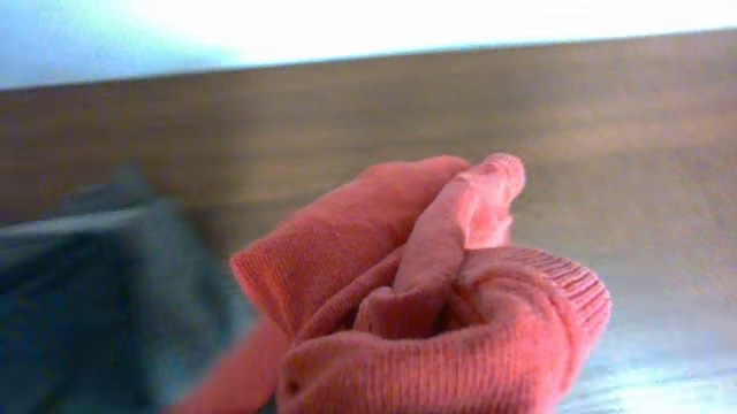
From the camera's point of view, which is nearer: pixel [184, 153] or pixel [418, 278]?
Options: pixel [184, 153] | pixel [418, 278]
pixel [418, 278]
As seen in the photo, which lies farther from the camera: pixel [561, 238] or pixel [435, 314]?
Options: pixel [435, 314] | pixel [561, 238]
pixel [561, 238]
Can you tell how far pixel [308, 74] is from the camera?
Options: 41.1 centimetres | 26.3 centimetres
41.1 centimetres
